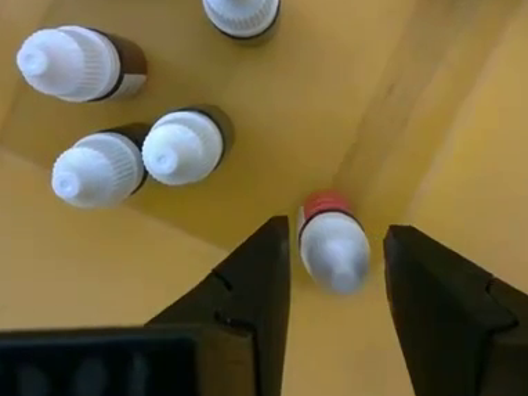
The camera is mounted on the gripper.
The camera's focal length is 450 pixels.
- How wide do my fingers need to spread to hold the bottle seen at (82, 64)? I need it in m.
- 0.017 m
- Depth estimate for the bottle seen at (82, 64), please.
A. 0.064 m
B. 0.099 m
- B
